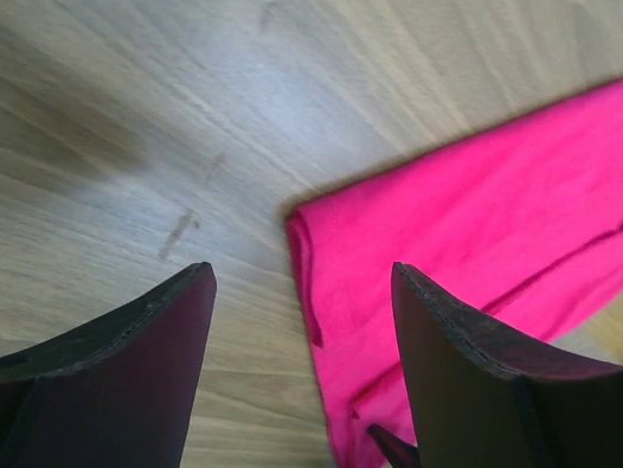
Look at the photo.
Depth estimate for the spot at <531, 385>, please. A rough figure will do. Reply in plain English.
I'd say 6 centimeters.
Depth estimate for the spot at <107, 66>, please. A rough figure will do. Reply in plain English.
I'd say 15 centimeters.
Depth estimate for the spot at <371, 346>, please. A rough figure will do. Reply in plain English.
I'd say 30 centimeters.
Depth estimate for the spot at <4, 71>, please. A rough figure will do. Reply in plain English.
I'd say 14 centimeters.
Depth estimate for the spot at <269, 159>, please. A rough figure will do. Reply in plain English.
I'd say 20 centimeters.
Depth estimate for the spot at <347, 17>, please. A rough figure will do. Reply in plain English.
I'd say 19 centimeters.
